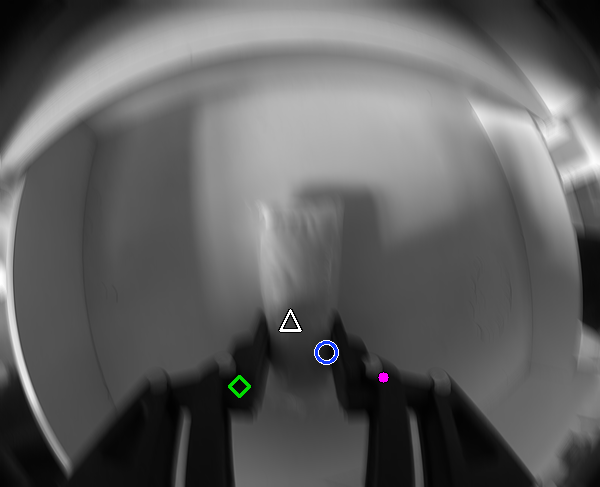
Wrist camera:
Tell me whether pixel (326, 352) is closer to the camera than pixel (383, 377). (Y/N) N
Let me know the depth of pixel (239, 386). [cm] The depth is 6.5 cm.
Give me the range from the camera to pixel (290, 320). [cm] The camera is 9.4 cm from pixel (290, 320).
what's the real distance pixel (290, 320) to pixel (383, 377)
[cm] Just about 4.4 cm.
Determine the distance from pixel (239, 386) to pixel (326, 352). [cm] About 4.6 cm apart.
